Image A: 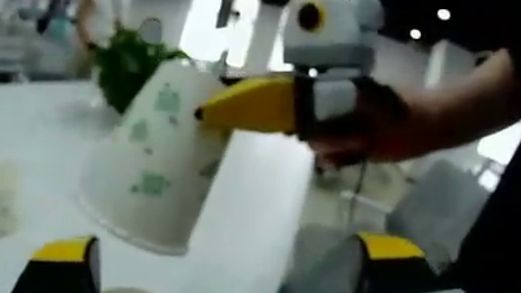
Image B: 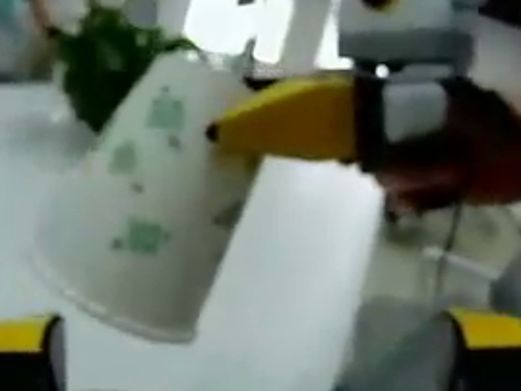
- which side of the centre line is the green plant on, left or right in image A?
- Left.
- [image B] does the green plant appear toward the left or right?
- Left.
